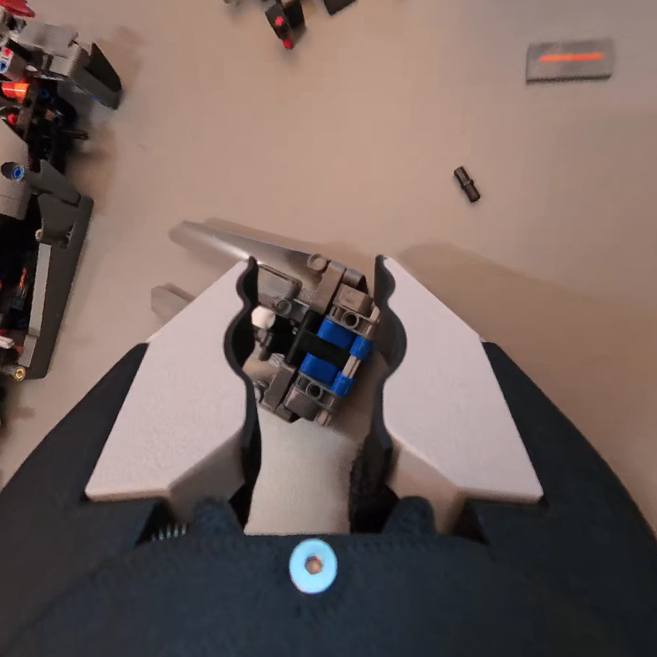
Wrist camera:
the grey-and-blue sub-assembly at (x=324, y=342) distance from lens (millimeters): 159
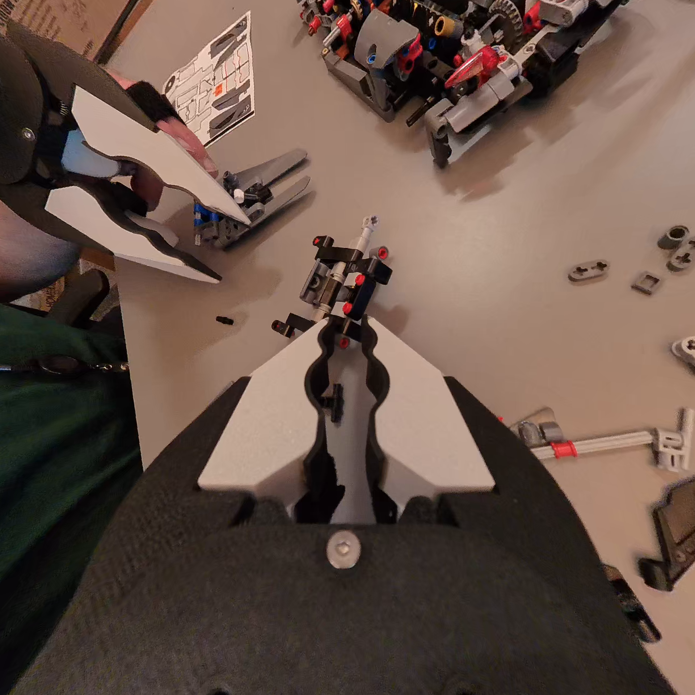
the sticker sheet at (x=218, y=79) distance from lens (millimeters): 328
